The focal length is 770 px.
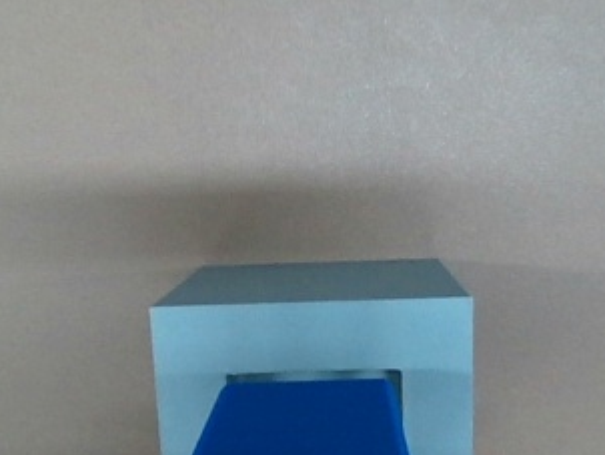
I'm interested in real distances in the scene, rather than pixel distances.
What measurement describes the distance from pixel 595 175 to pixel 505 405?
9.5cm

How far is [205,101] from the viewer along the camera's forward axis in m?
0.291

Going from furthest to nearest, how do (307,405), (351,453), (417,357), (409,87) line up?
(409,87) → (417,357) → (307,405) → (351,453)

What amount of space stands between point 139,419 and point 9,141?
0.379 ft

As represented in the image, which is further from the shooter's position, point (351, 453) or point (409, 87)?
point (409, 87)

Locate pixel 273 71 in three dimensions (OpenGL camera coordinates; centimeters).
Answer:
(-1.0, 5.6, -28.9)

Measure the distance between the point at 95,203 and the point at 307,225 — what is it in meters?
0.080

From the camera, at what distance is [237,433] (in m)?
0.171

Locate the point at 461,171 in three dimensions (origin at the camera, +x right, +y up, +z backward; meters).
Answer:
(0.060, 0.021, -0.288)

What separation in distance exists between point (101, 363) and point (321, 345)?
0.121m

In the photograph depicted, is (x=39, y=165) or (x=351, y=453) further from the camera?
(x=39, y=165)

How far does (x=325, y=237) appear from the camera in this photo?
29.3 cm

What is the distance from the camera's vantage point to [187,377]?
22.0 cm

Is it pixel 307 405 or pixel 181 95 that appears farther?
pixel 181 95

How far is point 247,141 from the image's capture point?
0.291 meters

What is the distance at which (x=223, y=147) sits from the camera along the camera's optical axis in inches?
11.50

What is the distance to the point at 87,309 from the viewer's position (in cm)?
30.0

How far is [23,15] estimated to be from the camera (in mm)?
291

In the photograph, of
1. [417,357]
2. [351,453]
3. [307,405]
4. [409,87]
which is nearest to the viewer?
[351,453]

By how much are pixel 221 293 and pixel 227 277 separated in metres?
0.032

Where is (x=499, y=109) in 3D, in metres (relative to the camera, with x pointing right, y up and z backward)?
(0.073, 0.043, -0.286)

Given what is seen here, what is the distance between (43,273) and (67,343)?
28 millimetres

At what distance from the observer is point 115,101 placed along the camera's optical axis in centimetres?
29.2
